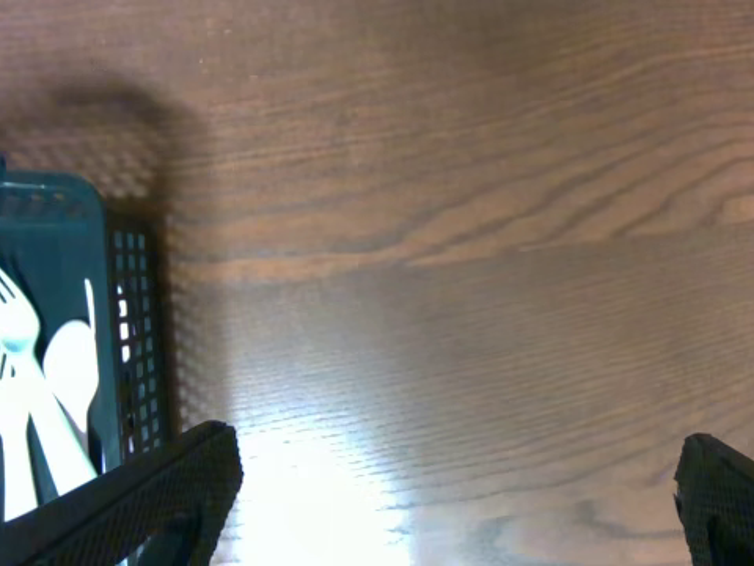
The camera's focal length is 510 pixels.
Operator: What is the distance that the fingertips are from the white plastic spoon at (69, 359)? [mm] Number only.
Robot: 317
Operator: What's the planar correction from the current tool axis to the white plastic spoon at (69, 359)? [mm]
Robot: 236 to the left and 101 down
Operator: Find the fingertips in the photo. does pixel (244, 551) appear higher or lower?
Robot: lower
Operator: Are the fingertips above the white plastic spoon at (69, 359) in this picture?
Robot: no
